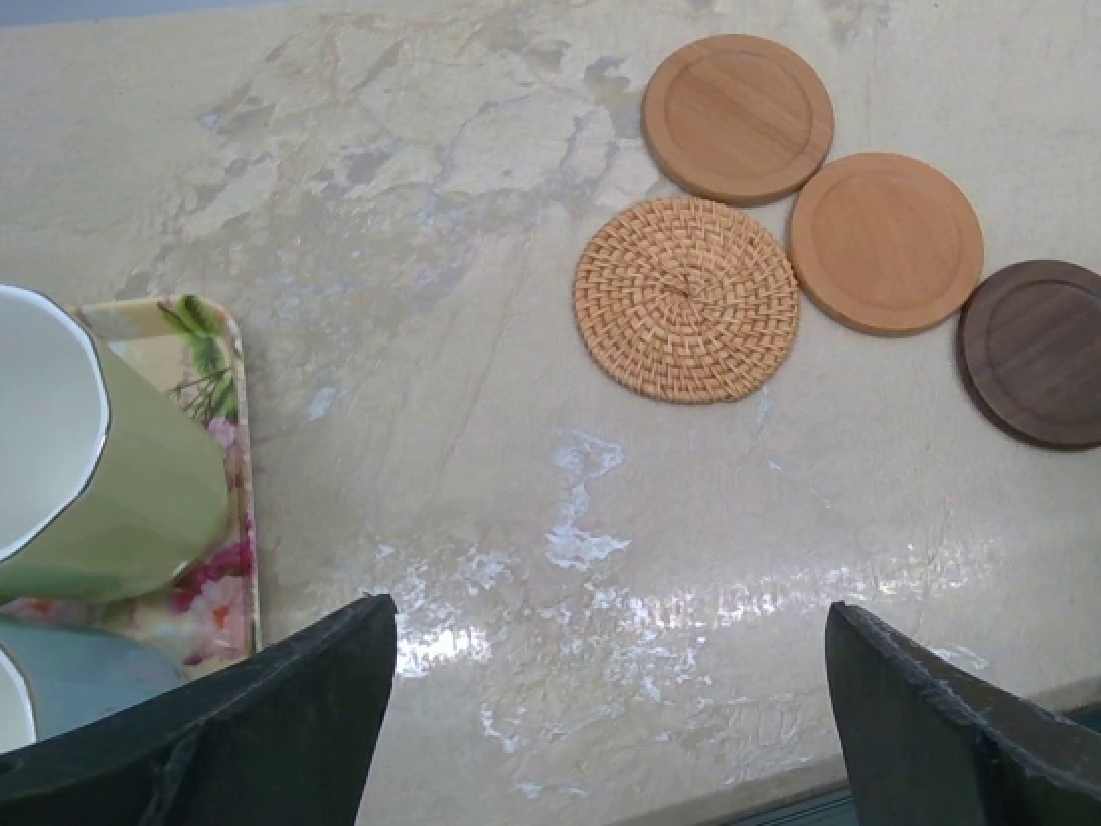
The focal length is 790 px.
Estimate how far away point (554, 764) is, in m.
0.302
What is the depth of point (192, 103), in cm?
35.9
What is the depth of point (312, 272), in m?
0.342
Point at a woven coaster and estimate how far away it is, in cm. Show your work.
Pixel: (687, 303)
Edge pixels: (574, 300), (798, 300)
Size in pixels = 798 - 574 = 224 px
Actual size ≈ 9.8 cm
Distance = focal length * actual size / size in pixels = 790 * 9.8 / 224 = 34.6 cm
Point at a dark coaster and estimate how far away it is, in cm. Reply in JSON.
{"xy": [1053, 343], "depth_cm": 34.8}
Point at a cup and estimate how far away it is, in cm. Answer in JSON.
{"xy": [109, 482], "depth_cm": 21.1}
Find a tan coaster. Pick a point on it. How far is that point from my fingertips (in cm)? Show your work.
Where the fingertips would meet: at (609, 619), depth ≈ 14.8 cm
Tan coaster: at (735, 105), depth ≈ 36.7 cm
Forward = object depth - fingertip depth = 36.7 - 14.8 = 21.9 cm
Right of the fingertips ≈ 4.7 cm
Down from the fingertips ≈ -20.5 cm
Straight-line distance = sqrt(forward^2 + right^2 + down^2) = sqrt(21.9^2 + 4.7^2 + (-20.5)^2) = 30.4 cm
